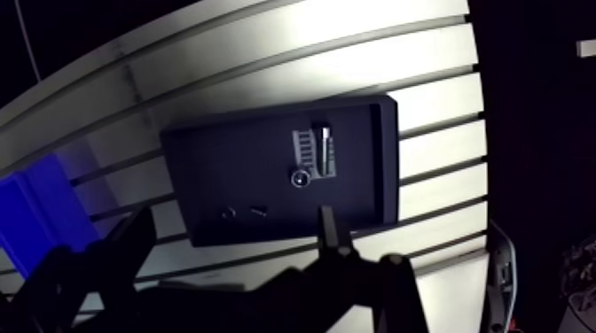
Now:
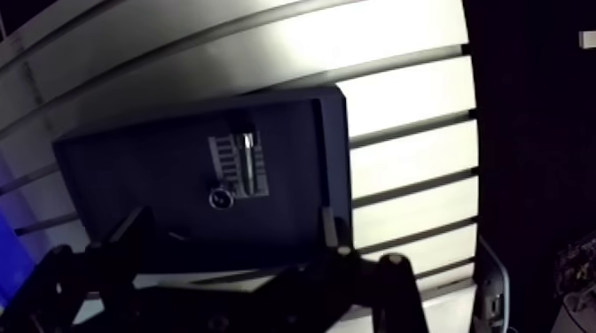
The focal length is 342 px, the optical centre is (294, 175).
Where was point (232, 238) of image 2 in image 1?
[303, 213]
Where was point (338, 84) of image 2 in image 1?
[388, 93]
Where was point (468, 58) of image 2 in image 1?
[478, 74]
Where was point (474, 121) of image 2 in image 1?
[482, 121]
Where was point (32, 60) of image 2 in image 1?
[133, 64]
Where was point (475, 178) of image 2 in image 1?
[485, 164]
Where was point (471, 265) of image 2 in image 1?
[484, 237]
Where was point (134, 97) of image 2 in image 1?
[231, 99]
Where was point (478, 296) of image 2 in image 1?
[491, 264]
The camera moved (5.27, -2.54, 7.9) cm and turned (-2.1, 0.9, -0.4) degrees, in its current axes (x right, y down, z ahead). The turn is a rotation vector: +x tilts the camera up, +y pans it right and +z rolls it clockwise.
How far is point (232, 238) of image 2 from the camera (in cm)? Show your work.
Same point in image 1: (303, 213)
Lens distortion: small
With the camera's turn undone = (303, 213) rotated by (2.1, -0.9, 0.4) degrees = (297, 200)
Disparity in x = 297 − 232 = 65 px
Pixels from centre = 297 − 294 = 3 px
Depth = (focal length × move right − pixels from centre × move ahead) / disparity = (342 × 5.27 − 3 × 7.9) / 65 = (1802.34 − 23.7) / 65 = 1778.64 / 65 = 27.4 cm
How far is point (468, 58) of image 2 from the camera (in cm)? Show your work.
Same point in image 1: (478, 74)
Lens distortion: too large to triangulate
Depth by eye ≈ 21.0 cm
